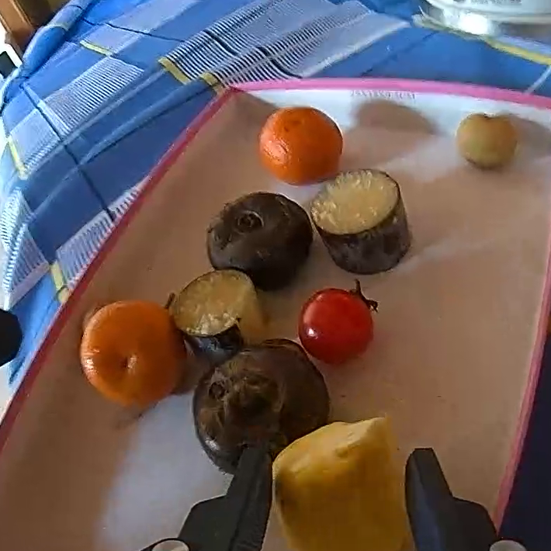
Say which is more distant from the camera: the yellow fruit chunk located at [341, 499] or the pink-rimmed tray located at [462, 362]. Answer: pink-rimmed tray
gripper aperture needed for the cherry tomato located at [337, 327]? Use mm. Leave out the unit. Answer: 27
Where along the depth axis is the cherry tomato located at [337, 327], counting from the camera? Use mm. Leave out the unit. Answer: 161
